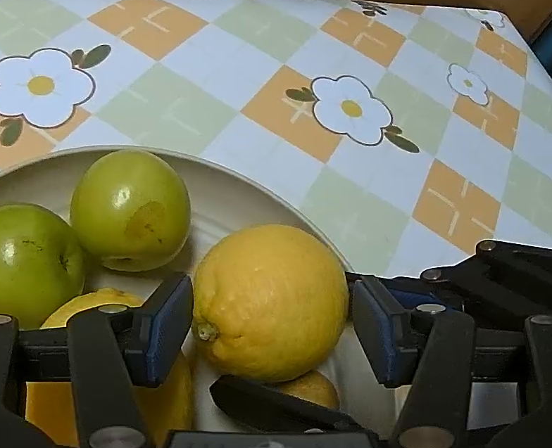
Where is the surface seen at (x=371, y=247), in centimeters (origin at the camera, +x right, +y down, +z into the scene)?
(4.9, 1.2, 26.8)

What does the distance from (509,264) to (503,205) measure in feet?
0.492

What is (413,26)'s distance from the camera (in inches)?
15.62

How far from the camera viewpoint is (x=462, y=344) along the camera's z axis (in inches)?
3.84

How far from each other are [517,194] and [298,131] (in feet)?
0.524

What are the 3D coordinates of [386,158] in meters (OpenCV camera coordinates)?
(0.065, -0.038, 0.303)

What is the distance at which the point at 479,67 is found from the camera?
39.8cm

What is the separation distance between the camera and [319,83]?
0.318 m

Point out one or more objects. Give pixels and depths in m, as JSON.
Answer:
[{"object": "flowered tablecloth", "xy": [212, 79], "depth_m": 0.289}, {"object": "cream plate", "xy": [219, 202], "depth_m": 0.227}, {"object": "big yellow lemon", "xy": [272, 302], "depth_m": 0.160}]

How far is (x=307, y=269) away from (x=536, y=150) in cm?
28.2

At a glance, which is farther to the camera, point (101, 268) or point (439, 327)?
point (101, 268)

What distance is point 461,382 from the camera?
0.264ft

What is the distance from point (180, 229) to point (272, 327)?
0.056 meters

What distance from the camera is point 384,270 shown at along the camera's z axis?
263mm

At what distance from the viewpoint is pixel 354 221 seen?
0.272 meters

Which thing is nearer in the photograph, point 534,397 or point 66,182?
point 534,397

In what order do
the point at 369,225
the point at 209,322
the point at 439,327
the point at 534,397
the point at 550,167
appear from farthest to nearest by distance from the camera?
the point at 550,167, the point at 369,225, the point at 209,322, the point at 439,327, the point at 534,397

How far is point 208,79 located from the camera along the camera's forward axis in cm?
28.8
